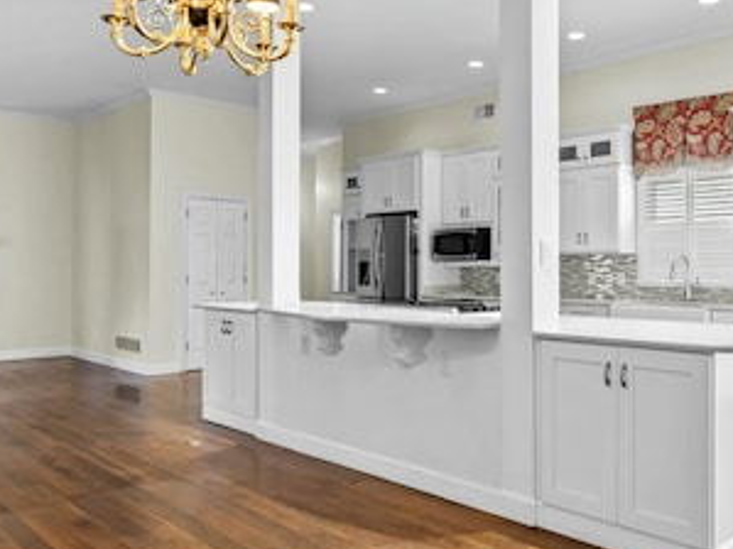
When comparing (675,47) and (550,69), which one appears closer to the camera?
(550,69)

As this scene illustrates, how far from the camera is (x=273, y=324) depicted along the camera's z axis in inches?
200

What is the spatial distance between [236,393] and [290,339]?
2.65ft

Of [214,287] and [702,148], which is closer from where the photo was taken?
[702,148]

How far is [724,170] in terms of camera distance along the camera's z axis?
5.38 meters

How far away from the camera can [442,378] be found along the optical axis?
3.72 metres

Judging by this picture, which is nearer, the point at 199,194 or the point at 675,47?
the point at 675,47

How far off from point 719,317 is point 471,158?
320 cm

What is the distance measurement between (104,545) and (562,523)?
6.40ft

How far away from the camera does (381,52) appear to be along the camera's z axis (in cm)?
649

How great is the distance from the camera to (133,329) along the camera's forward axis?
336 inches

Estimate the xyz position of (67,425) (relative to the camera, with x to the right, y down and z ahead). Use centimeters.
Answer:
(-211, 109, 573)

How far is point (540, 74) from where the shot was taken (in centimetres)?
327

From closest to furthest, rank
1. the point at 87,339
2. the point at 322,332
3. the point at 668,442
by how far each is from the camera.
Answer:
the point at 668,442 < the point at 322,332 < the point at 87,339

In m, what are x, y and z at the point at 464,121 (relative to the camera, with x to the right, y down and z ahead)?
(1.09, -1.66, 7.80)

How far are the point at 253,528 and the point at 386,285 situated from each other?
188 inches

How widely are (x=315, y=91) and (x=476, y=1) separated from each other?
3097 mm

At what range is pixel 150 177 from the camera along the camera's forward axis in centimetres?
817

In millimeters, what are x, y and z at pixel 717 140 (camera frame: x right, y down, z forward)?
(2774, -1059, 5384)

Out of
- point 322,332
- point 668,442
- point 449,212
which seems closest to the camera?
point 668,442

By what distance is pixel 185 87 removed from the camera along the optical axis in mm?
8054

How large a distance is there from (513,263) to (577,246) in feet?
10.3

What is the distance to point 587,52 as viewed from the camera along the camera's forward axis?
20.3ft
